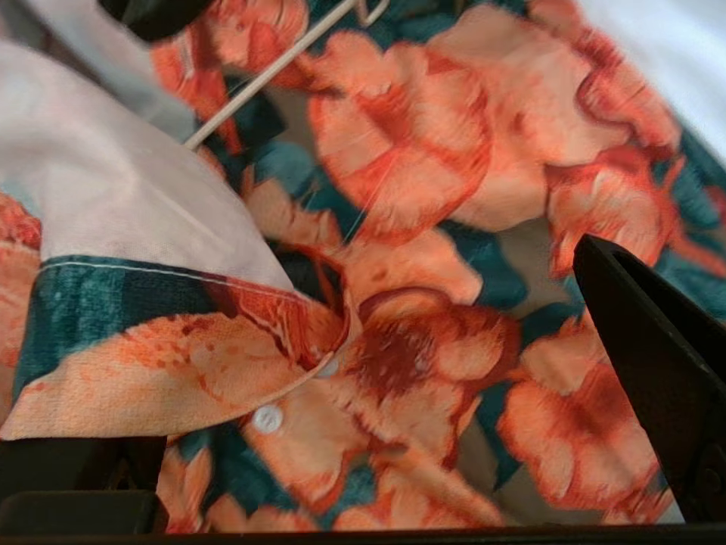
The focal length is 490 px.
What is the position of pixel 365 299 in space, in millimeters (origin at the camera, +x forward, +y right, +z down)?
(240, 1, 13)

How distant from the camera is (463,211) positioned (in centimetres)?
24.6

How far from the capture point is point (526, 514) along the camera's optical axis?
24.1cm

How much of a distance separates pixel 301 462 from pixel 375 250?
108mm

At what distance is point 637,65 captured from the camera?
0.269m

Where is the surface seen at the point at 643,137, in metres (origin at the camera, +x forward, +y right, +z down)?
(0.259, 0.145, -0.070)

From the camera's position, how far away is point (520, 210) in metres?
0.250

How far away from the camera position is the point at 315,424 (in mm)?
231

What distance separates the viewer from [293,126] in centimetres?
24.0

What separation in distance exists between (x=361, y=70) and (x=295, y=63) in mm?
33

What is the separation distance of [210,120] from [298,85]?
47 millimetres

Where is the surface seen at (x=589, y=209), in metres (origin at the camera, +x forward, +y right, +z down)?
(0.254, 0.115, -0.032)

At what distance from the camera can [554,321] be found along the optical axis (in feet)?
0.819

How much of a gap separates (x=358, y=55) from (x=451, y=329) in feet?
0.481

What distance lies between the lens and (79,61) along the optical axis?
21.9cm

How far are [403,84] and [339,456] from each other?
7.37 inches

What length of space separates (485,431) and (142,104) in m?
0.231

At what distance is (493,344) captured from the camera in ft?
0.811
